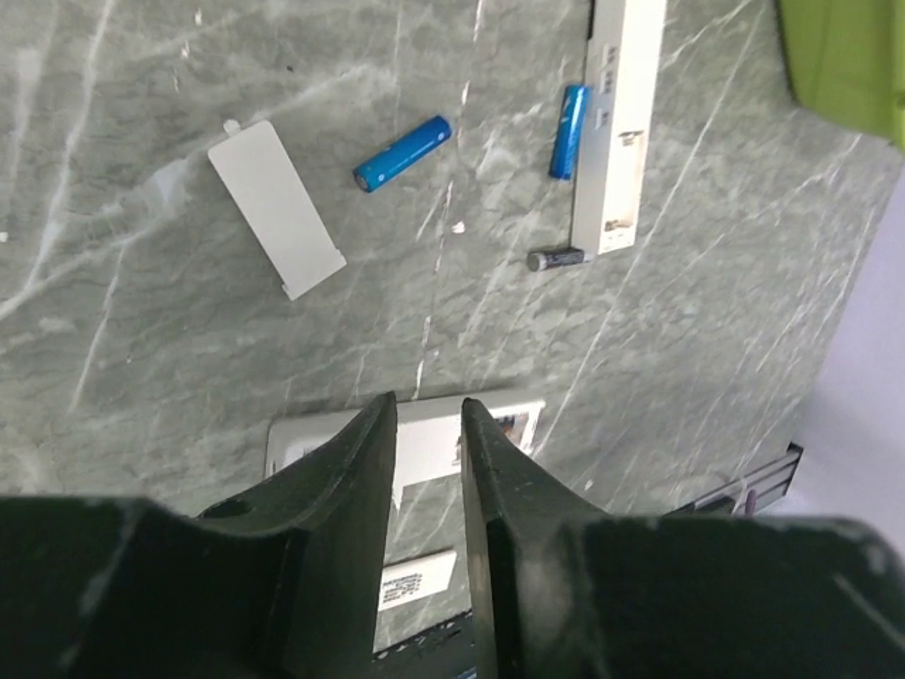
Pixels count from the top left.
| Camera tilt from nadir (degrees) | 44° |
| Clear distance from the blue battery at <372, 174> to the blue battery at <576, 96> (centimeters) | 7 centimetres |
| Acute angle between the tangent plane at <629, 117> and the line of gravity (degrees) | 88° |
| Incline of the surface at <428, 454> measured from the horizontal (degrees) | 1° |
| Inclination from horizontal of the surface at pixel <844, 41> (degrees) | 74° |
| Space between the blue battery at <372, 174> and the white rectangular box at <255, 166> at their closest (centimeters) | 2 centimetres |
